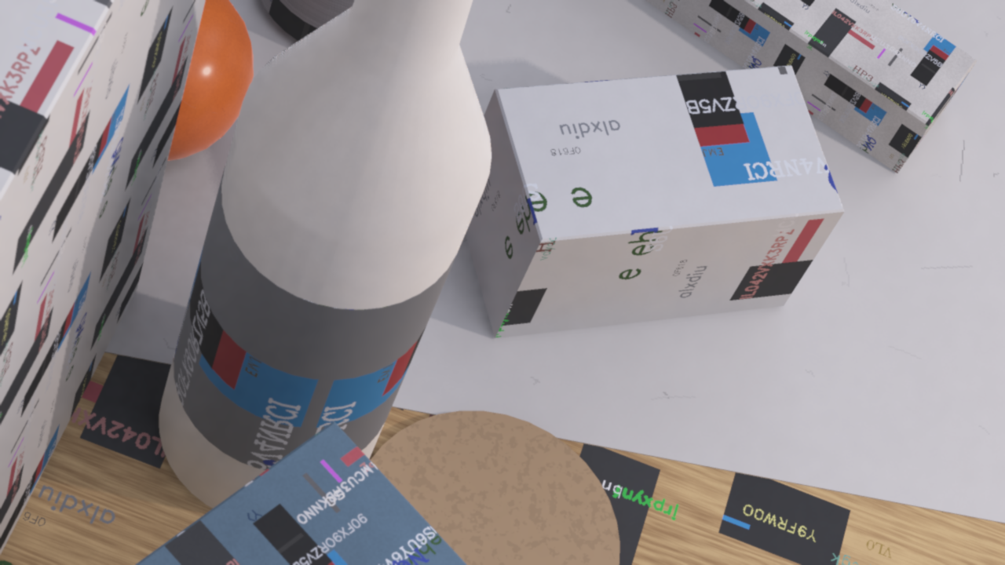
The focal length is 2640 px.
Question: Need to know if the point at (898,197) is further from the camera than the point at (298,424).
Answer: Yes

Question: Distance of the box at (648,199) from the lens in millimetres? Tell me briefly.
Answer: The box at (648,199) is at a depth of 938 millimeters.

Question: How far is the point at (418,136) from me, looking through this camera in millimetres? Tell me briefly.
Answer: In camera coordinates, the point at (418,136) has a depth of 742 millimeters.

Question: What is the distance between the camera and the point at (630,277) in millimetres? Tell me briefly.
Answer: The depth of the point at (630,277) is 960 millimeters.

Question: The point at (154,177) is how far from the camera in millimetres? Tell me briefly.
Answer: Relative to the camera, the point at (154,177) sits at a depth of 864 millimeters.

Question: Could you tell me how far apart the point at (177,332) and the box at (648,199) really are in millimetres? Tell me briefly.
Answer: Measured point to point, the point at (177,332) and the box at (648,199) are 175 millimeters apart.

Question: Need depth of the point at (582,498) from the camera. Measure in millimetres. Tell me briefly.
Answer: The point at (582,498) lies at roughly 946 millimeters from the camera.

